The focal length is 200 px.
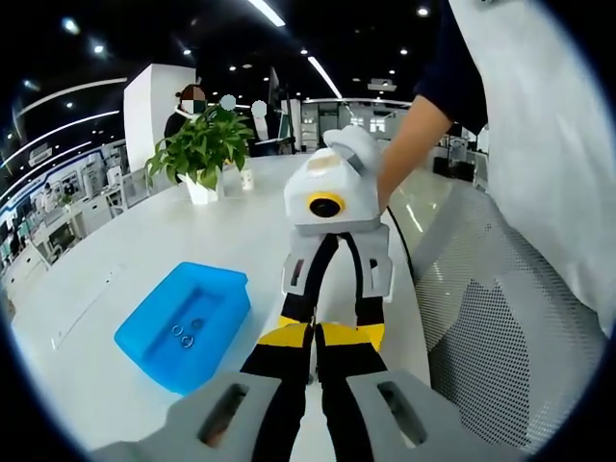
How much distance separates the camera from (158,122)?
2.06 meters

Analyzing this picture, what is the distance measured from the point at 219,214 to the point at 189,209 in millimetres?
176

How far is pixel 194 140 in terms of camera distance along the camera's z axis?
492 millimetres

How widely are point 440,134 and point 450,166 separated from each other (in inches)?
209.77

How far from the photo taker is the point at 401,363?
167mm

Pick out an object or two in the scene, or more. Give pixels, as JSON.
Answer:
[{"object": "potted plant", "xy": [201, 155]}]

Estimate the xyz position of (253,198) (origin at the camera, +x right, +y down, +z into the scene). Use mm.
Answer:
(-196, -111, 656)

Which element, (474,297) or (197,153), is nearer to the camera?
(474,297)

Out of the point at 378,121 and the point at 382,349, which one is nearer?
the point at 382,349

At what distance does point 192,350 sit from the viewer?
0.446 ft

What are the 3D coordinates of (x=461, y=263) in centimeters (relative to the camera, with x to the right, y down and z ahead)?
(20.6, 4.3, 22.3)

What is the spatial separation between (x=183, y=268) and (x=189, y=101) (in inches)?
65.86

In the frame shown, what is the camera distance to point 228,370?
16.8cm

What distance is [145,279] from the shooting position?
29.0cm

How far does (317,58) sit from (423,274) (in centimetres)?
452.7

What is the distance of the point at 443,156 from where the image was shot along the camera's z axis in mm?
4263

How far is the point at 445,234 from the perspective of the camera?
27.1cm

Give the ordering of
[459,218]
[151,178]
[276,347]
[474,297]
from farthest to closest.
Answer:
[151,178], [459,218], [474,297], [276,347]
